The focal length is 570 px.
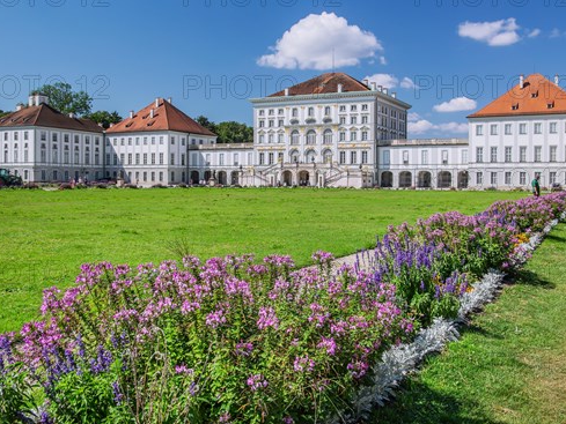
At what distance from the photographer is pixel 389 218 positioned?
22.8 m

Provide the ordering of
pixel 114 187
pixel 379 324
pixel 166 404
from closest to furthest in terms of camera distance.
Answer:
pixel 166 404, pixel 379 324, pixel 114 187

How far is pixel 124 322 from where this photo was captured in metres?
3.93

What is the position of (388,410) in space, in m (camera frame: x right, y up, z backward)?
(0.86, -1.63, -4.62)

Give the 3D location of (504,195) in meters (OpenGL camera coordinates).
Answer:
(19.36, 1.41, -49.21)

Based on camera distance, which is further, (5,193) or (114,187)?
(114,187)

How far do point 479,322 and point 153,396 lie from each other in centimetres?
553

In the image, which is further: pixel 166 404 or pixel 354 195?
pixel 354 195

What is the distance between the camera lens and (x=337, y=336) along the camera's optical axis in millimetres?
4024

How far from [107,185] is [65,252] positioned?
67.7 metres

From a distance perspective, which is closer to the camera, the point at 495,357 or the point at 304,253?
the point at 495,357

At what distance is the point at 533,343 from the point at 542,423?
2.22 m

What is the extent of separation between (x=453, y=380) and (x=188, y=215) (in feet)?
66.5

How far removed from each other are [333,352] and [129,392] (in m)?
1.36

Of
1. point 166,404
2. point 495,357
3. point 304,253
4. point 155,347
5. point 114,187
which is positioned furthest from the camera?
point 114,187

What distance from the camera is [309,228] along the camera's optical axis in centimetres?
1917

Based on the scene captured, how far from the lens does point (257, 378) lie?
3.25 m

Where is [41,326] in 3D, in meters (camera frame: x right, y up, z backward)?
(-1.62, -0.77, -3.84)

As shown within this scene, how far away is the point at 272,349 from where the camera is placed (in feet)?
12.4

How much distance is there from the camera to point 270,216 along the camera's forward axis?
79.6 feet

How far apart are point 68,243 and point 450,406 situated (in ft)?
40.1

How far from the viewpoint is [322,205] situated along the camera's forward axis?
34.2m

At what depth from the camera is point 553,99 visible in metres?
74.7
